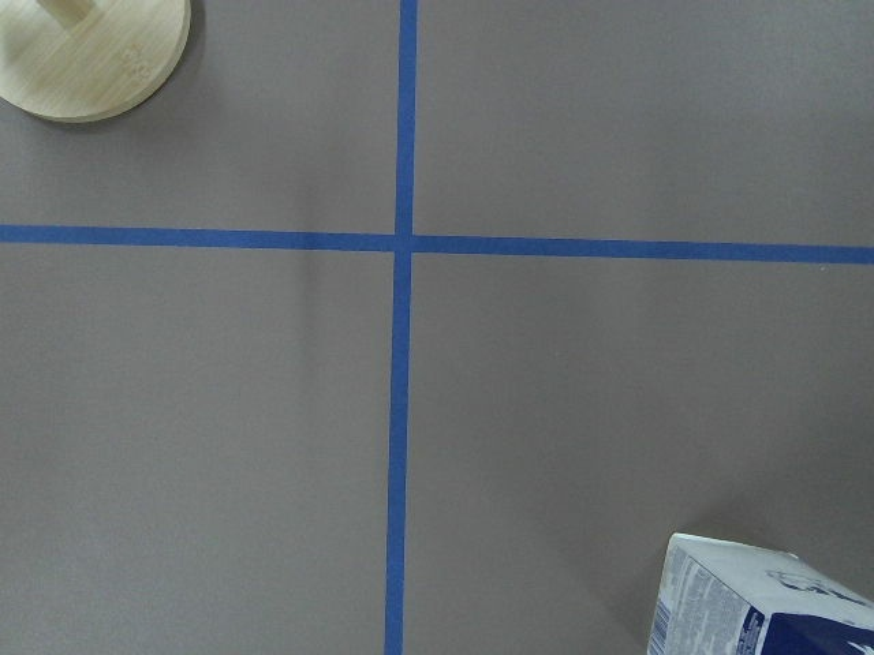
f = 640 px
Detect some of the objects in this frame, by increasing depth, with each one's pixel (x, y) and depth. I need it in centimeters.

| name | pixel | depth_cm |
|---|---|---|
| white and blue box | [716, 597] | 29.6 |
| round wooden stand | [62, 60] | 36.1 |

